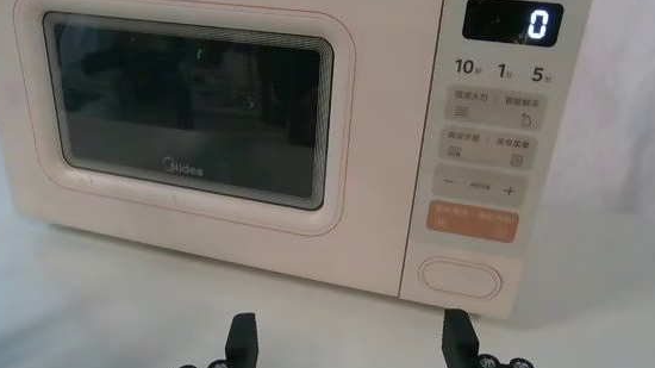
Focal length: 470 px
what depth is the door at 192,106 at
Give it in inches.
13 in
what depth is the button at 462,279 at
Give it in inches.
13 in
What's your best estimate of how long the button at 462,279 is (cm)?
6 cm
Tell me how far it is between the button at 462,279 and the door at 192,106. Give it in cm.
23 cm
